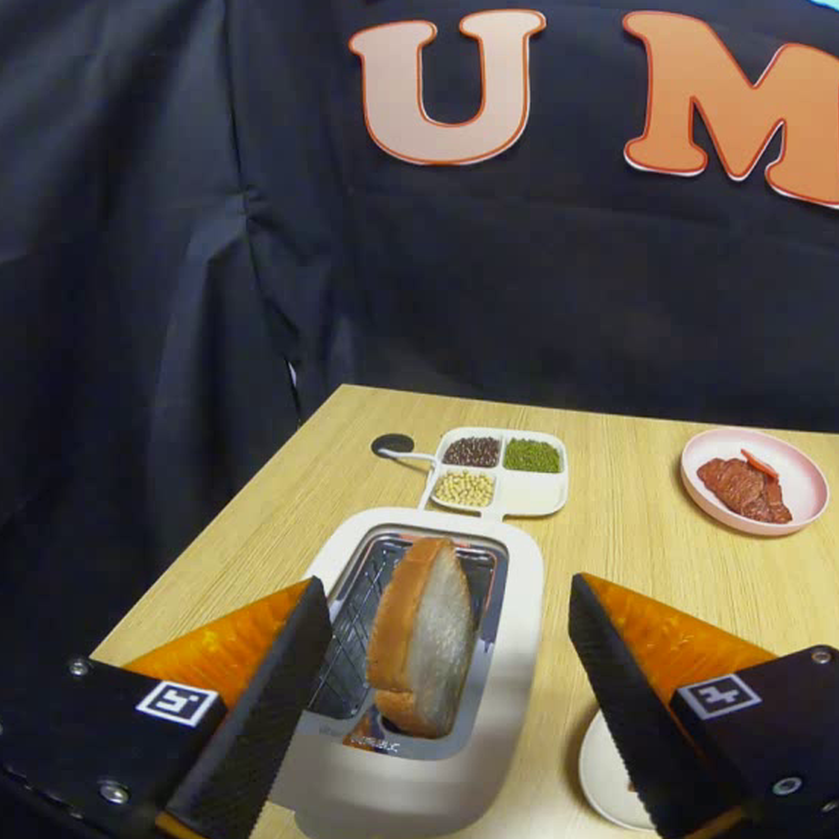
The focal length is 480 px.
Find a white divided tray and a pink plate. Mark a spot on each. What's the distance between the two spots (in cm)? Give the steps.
White divided tray: at (530, 494), depth ~ 49.8 cm
Pink plate: at (719, 442), depth ~ 56.6 cm
Offset in the image plane ~ 27.8 cm
Depth offset = 56.6 - 49.8 = 6.8 cm
Straight-line distance = sqrt(offset in the image plane**2 + depth offset**2) = sqrt(27.8**2 + 6.8**2) = 28.6 cm
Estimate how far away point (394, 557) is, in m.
0.256
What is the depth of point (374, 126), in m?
0.693
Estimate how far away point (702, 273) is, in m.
0.641
